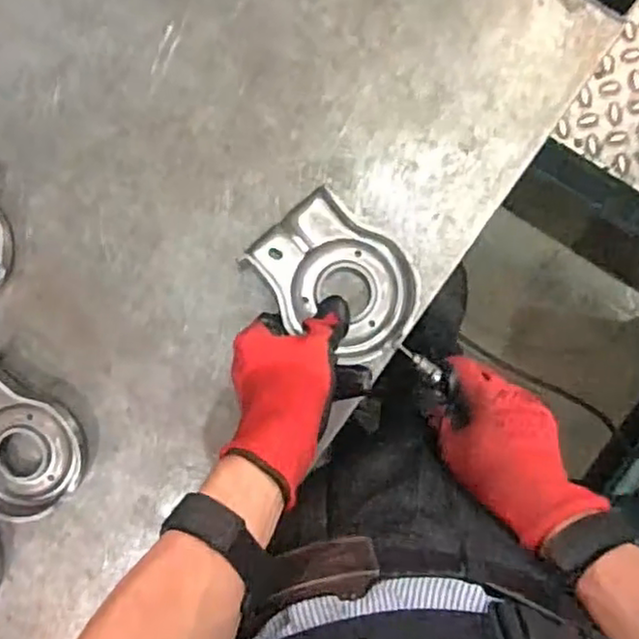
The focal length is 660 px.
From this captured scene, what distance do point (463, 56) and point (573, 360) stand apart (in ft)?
2.995

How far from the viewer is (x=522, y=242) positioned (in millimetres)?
1250

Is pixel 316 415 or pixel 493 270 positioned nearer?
pixel 316 415

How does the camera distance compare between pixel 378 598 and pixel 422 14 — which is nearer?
pixel 378 598

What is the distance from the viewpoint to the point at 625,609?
38.1cm

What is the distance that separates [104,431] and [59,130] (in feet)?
0.810

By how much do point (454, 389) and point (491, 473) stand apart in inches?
2.59

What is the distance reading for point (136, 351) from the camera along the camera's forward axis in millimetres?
526

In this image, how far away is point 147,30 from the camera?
1.691 ft

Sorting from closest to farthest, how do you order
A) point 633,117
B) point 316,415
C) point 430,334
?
1. point 316,415
2. point 633,117
3. point 430,334

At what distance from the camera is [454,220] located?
0.507 metres

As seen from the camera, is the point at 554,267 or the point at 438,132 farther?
the point at 554,267

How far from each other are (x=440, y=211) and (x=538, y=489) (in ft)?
0.698

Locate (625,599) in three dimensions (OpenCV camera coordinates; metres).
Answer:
(0.175, 0.161, 0.384)

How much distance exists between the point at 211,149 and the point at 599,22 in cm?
29.7

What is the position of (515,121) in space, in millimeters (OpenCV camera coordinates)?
(143, -145, 500)

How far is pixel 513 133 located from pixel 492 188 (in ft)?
0.138

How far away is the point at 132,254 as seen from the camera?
525 millimetres

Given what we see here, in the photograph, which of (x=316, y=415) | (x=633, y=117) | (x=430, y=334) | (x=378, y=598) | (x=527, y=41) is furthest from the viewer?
(x=430, y=334)

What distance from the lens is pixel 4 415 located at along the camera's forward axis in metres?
0.522

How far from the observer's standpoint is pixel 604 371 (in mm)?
1279

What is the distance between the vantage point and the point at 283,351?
1.415ft

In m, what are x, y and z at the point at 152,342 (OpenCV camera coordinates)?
(-0.136, 0.019, 0.524)
